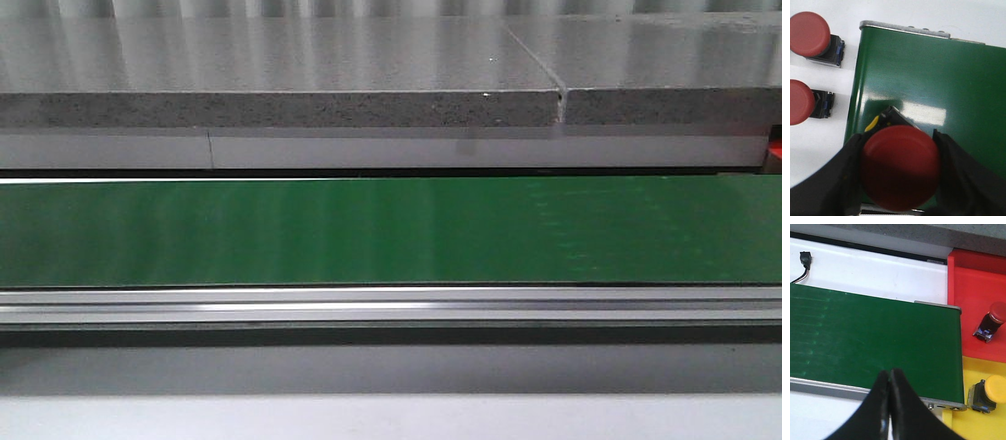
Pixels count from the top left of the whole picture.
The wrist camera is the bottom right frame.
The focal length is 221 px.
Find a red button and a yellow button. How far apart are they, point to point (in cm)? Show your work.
Red button: at (997, 317), depth ≈ 35.5 cm
Yellow button: at (994, 391), depth ≈ 28.9 cm
Offset across the image ≈ 10.5 cm
Depth offset = 35.5 − 28.9 = 6.6 cm
Straight-line distance = √(offset across the image² + depth offset²) = √(10.5² + 6.6²) = 12.4 cm
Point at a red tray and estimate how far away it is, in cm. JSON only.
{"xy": [980, 283], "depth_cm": 48.9}
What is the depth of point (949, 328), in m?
0.341
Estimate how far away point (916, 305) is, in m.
0.355
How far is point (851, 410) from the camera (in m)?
0.333
